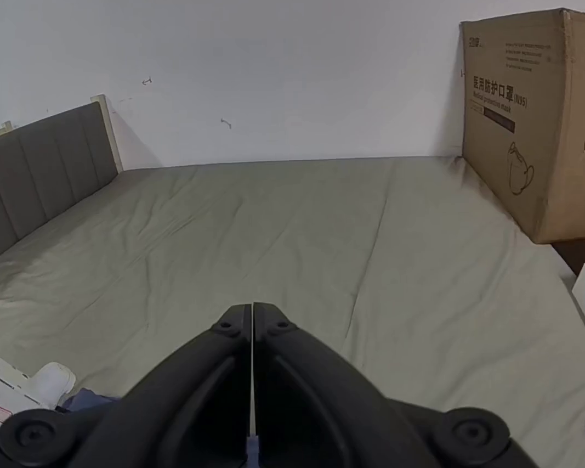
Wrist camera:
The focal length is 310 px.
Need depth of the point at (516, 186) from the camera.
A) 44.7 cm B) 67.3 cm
B) 67.3 cm

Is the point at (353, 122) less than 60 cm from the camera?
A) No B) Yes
A) No

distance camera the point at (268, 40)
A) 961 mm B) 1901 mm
A) 961 mm

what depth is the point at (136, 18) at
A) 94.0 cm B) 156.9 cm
A) 94.0 cm

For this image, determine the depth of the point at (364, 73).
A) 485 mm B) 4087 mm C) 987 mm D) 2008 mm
C) 987 mm

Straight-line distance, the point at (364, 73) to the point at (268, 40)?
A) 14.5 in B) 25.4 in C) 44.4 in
A) 14.5 in

